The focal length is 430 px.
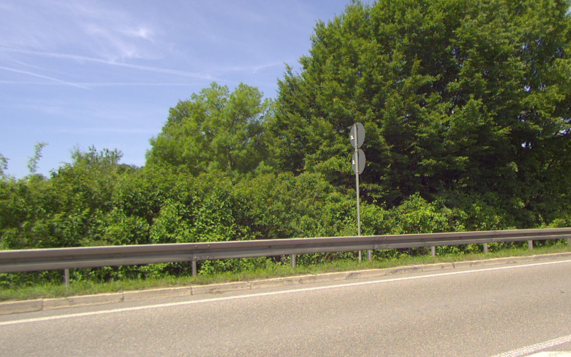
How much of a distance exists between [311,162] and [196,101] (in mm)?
15132

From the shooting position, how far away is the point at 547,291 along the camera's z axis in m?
7.06

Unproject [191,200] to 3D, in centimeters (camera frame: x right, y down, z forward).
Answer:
(-234, 52, 1093)

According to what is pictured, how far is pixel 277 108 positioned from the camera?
17.3m

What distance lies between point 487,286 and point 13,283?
8517 millimetres

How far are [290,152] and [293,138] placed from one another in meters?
1.91

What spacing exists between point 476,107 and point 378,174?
13.5 ft

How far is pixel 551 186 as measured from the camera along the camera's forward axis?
18.7m

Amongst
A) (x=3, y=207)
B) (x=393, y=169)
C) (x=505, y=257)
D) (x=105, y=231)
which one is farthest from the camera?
(x=393, y=169)

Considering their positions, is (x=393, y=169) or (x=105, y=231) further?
(x=393, y=169)

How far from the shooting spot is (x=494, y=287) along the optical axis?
7240mm

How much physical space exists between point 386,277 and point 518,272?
2.94 m

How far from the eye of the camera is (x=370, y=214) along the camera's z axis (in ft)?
41.5

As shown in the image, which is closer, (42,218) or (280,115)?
(42,218)

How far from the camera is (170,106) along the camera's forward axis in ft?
134

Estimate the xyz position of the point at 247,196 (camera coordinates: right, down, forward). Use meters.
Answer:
(-1.08, 0.49, 12.61)

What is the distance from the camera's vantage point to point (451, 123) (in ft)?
49.9

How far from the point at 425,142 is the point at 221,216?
8204mm

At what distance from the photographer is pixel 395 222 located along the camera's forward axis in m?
13.2

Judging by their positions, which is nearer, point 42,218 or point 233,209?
point 42,218

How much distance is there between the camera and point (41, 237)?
847 cm

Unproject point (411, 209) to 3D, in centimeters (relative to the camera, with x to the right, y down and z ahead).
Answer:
(389, 91, 1305)

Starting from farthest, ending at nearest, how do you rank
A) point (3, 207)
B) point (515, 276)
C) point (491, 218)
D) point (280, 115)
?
point (280, 115) > point (491, 218) > point (515, 276) > point (3, 207)
